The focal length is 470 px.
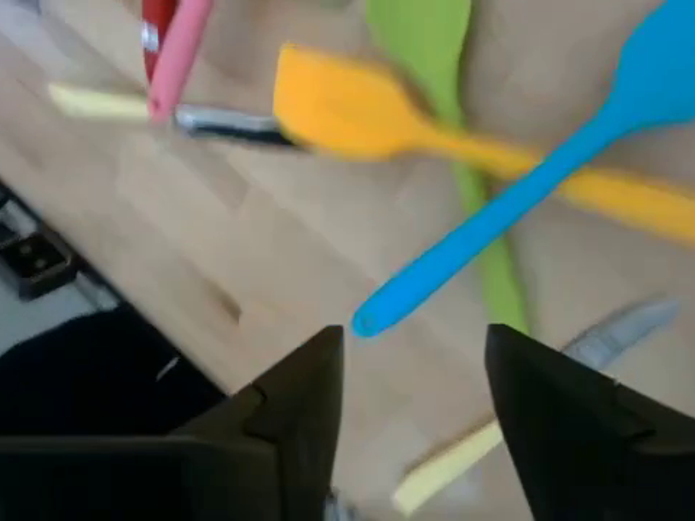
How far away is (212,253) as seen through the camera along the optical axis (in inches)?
12.79

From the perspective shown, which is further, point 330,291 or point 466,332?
point 330,291

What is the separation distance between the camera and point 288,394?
71 millimetres

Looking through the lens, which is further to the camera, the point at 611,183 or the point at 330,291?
the point at 330,291

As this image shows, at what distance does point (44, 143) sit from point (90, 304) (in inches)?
5.42

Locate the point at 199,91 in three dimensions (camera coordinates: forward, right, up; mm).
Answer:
(271, -84, 96)

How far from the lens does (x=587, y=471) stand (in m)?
0.065

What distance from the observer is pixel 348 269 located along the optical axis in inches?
10.57

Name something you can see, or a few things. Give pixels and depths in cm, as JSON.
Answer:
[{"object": "green spoon", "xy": [461, 172], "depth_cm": 20.0}, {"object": "blue spatula", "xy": [584, 145], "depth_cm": 16.4}, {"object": "yellow spatula", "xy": [479, 151], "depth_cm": 18.9}]

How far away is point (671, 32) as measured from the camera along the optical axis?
0.146 metres

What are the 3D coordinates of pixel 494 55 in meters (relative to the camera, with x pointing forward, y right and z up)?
(0.184, 0.058, 0.081)

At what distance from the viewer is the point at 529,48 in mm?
177

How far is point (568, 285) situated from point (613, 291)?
18 mm

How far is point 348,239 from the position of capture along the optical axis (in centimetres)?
26.0

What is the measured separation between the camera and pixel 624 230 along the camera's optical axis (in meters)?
0.184

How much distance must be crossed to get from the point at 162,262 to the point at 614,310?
0.985 ft

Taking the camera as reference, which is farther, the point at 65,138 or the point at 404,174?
the point at 65,138

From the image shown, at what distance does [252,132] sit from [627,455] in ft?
0.791
